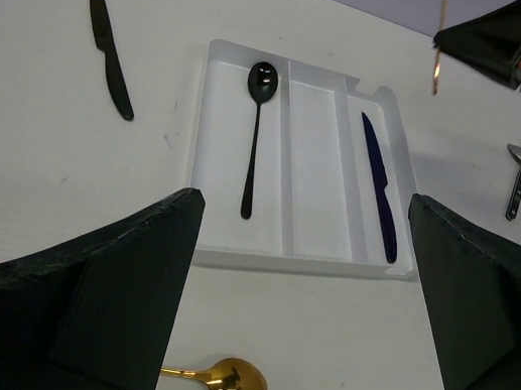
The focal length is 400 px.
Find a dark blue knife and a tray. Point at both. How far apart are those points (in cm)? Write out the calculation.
Dark blue knife: pixel (378, 171), depth ≈ 50.7 cm
Tray: pixel (313, 224), depth ≈ 42.9 cm
Gap across the image ≈ 9.8 cm
Depth gap = 50.7 − 42.9 = 7.8 cm
Distance = √(gap across the image² + depth gap²) = √(9.8² + 7.8²) = 12.5 cm
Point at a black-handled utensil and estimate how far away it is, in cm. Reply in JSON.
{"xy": [103, 33], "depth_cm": 44.0}
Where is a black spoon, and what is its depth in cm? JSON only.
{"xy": [262, 78], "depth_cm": 47.6}
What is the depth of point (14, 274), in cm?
6.9
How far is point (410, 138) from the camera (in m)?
0.58
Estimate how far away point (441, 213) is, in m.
0.12
